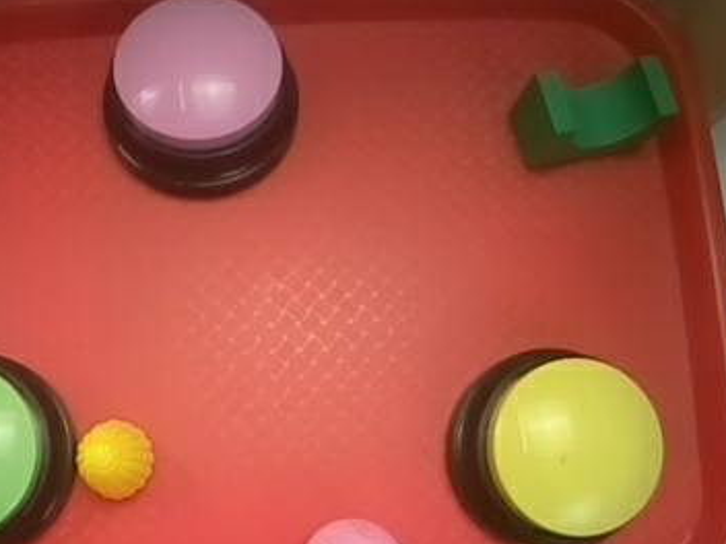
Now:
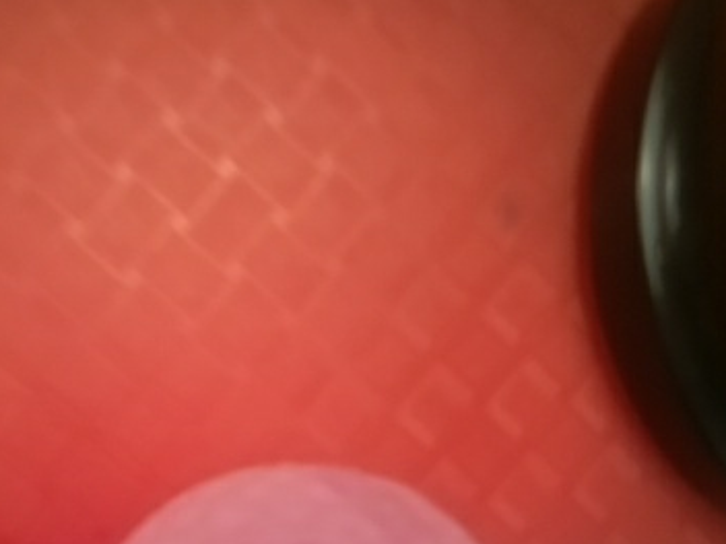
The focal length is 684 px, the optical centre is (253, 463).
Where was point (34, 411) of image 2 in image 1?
[281, 504]
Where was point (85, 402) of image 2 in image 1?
[296, 502]
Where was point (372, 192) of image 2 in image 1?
[378, 442]
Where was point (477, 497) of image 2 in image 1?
[411, 532]
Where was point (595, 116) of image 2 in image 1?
[448, 416]
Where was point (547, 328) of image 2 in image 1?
[432, 481]
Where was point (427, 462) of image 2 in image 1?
[395, 521]
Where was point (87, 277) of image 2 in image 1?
[297, 467]
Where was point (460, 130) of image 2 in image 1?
[405, 423]
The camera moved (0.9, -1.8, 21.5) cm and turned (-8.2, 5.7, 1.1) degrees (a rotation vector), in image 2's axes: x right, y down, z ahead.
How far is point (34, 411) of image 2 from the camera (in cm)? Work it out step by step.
Match in image 1: (281, 504)
Lens distortion: small
Corrected for the turn = (281, 504) rotated by (8.2, -5.7, -1.1) degrees = (213, 406)
Disparity in x = 213 - 34 = 179 px
Pixels from centre = 213 - 253 = -40 px
Depth = (focal length · move right - pixels from centre · move ahead) / disparity = (684 · 0.9 - (-40) · 21.5) / 179 = (615.6 - (-860)) / 179 = 1475.6 / 179 = 8.2 cm
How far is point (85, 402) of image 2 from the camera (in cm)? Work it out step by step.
Match in image 1: (296, 502)
Lens distortion: small
Corrected for the turn = (296, 502) rotated by (8.2, -5.7, -1.1) degrees = (228, 404)
Disparity in x = 228 - 85 = 143 px
Pixels from centre = 228 - 253 = -25 px
Depth = (focal length · move right - pixels from centre · move ahead) / disparity = (684 · 0.9 - (-25) · 21.5) / 143 = (615.6 - (-537.5)) / 143 = 1153.1 / 143 = 8.1 cm
